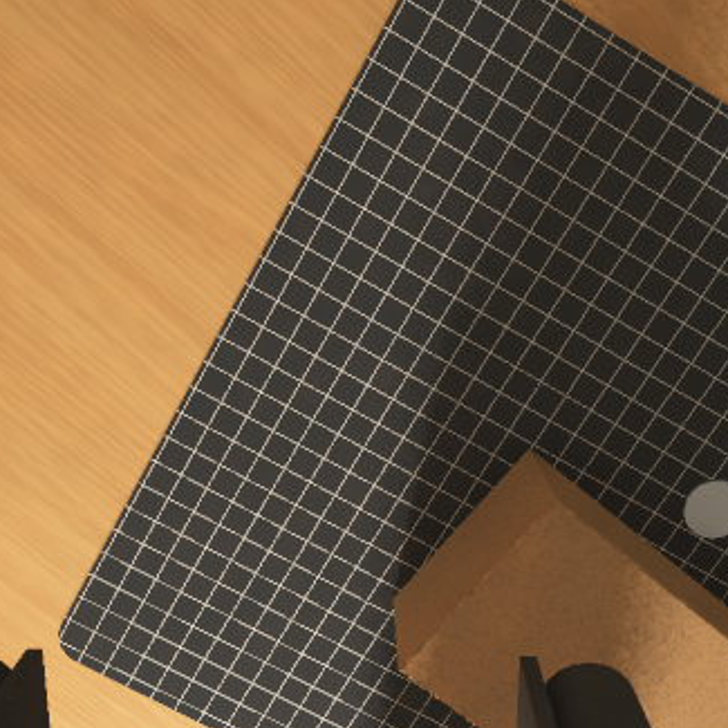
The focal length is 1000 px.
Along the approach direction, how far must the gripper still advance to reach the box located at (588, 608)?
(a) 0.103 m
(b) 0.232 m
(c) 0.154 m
(c)
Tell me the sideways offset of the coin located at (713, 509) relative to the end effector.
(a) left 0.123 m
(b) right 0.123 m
(b)
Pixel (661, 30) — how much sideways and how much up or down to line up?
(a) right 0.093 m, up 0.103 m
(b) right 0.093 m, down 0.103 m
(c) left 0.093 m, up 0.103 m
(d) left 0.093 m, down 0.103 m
(a)
